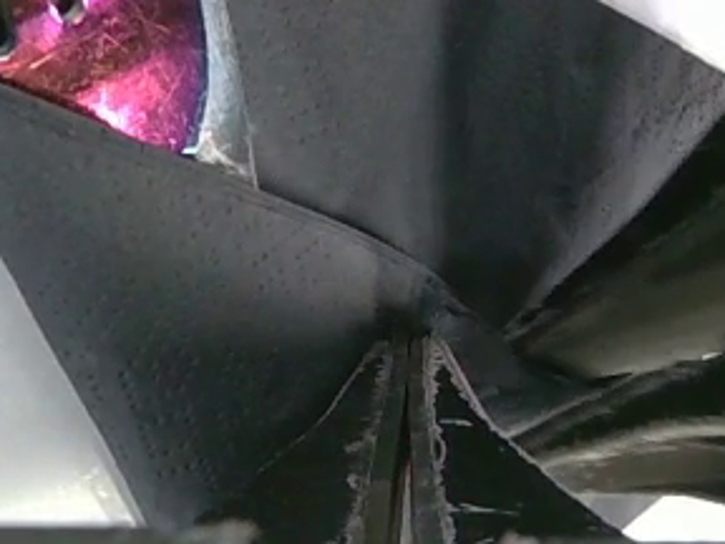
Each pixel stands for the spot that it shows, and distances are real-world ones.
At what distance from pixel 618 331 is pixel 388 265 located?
35 mm

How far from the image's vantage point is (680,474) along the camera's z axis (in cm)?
14.8

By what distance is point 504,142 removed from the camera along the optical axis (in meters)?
0.152

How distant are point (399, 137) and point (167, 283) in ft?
0.127

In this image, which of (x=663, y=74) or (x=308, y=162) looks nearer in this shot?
(x=308, y=162)

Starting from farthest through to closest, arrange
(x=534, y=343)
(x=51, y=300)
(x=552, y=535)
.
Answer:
1. (x=534, y=343)
2. (x=51, y=300)
3. (x=552, y=535)

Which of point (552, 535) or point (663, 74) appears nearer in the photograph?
point (552, 535)

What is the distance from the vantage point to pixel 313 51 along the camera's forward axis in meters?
0.120

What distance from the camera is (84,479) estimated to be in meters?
0.127

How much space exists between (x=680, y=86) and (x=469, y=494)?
0.117m

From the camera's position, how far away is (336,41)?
0.122m

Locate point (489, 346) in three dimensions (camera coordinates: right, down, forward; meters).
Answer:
(0.022, 0.012, 0.166)

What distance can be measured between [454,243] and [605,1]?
4.6 centimetres

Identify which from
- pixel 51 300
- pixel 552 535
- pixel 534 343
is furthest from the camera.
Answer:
pixel 534 343

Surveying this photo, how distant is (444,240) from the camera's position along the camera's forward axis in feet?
0.500

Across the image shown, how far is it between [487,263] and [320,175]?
4.3 cm

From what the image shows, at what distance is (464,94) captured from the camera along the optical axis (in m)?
0.141

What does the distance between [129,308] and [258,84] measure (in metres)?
0.030

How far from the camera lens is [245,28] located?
112 mm

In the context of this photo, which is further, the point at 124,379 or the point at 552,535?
the point at 124,379

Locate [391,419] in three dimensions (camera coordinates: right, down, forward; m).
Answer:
(0.003, 0.017, 0.115)

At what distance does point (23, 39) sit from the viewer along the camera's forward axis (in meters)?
0.093

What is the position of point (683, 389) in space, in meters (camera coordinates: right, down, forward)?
(0.043, 0.016, 0.130)
